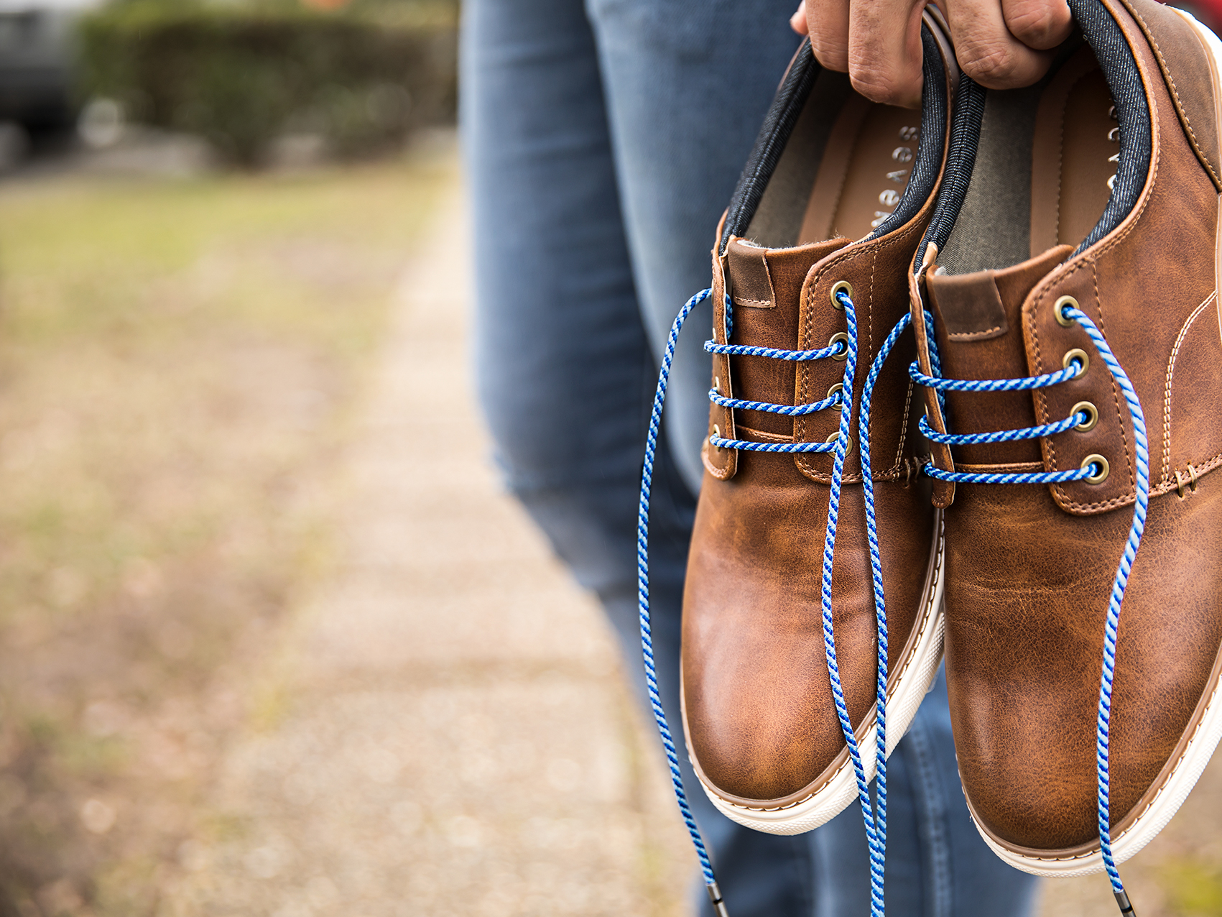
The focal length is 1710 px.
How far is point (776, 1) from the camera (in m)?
0.594
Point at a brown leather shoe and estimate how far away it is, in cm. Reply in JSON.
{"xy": [788, 443], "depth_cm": 56.7}
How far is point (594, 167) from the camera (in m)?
0.746
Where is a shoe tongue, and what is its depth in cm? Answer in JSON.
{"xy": [990, 351], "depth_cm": 53.6}
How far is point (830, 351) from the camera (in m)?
0.554
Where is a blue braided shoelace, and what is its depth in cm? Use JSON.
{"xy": [1057, 480], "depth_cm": 54.2}
